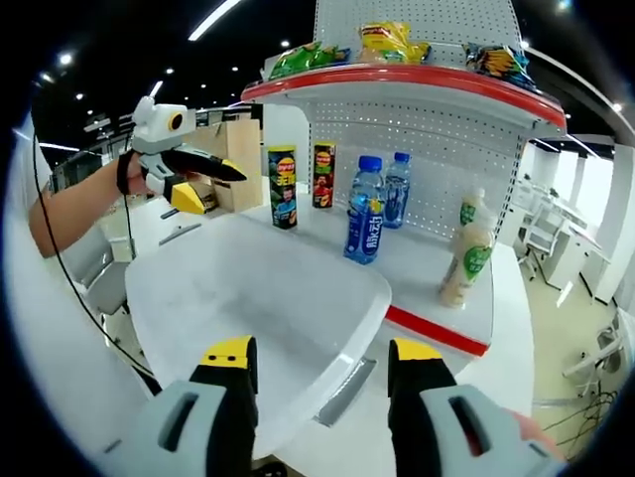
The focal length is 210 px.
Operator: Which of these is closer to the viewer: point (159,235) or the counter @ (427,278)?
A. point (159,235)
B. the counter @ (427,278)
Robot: B. the counter @ (427,278)
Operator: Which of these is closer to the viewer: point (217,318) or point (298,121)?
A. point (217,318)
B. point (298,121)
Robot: A. point (217,318)
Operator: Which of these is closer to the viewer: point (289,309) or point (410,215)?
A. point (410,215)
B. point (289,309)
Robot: B. point (289,309)
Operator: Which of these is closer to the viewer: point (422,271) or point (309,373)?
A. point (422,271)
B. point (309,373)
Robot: B. point (309,373)
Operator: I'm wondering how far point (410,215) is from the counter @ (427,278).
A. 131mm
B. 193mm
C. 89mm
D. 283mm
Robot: D. 283mm
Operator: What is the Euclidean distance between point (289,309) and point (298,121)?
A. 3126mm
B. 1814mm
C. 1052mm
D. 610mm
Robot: A. 3126mm
